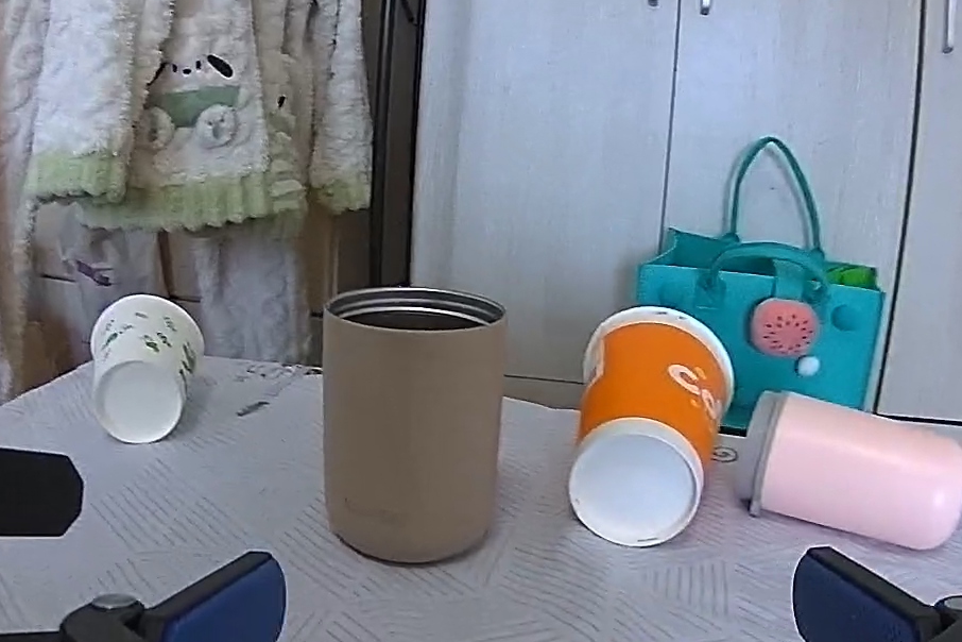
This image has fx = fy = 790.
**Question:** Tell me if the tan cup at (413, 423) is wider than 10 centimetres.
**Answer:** No.

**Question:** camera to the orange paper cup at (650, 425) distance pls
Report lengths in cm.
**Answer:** The camera is 34.1 centimetres from the orange paper cup at (650, 425).

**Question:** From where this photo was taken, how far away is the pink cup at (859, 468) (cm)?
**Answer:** I'd say 35.8 centimetres.

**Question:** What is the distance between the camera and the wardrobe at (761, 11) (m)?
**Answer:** About 0.969 metres from the camera.

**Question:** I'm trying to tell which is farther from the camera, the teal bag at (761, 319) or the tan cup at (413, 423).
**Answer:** That would be the teal bag.

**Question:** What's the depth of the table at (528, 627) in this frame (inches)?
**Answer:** 11.3 inches from the camera.

